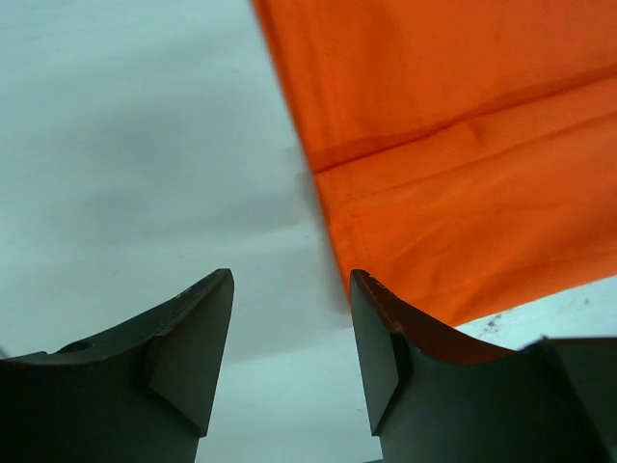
Between the point at <183, 414> and the point at <117, 403>, the one that lies farther from the camera is the point at <183, 414>.
In this image, the depth of the point at <242, 355> is roughly 22 cm.
A string stretched from the point at <69, 93> to the point at <253, 333> would measure 14 cm.
In terms of distance to the camera, between the point at <132, 267> and the point at <69, 93> the larger belongs to the point at <132, 267>.
Between the point at <153, 320> and the point at <253, 333>, the one that lies farther from the camera is the point at <253, 333>.
